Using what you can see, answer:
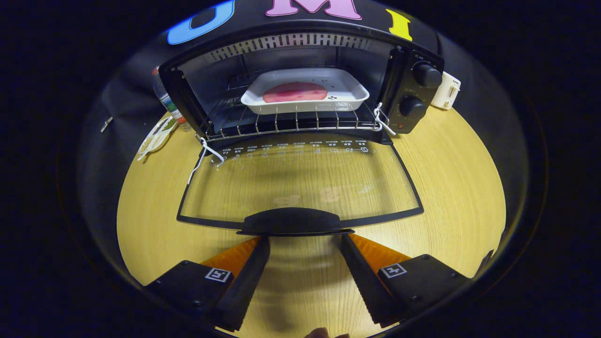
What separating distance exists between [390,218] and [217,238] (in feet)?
0.696

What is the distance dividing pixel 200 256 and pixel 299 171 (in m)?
0.192

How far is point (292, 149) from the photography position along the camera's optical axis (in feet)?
0.736

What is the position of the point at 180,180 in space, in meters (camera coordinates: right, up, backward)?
(-0.217, -0.018, -0.195)

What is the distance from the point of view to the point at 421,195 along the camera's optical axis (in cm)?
16.9

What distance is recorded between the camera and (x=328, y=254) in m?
0.136

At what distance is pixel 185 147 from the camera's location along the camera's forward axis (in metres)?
0.244

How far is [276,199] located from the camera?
17.6cm

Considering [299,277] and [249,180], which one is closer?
[299,277]

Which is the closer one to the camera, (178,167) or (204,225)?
(204,225)

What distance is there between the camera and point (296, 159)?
0.212 meters

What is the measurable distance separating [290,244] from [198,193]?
6.15 inches

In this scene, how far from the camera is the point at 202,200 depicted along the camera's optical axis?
0.569ft

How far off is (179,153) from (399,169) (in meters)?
0.413

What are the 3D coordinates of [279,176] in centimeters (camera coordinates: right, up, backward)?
(-3.4, -0.8, -19.6)

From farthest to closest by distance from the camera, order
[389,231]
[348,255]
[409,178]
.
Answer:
1. [409,178]
2. [389,231]
3. [348,255]

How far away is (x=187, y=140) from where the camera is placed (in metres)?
0.259
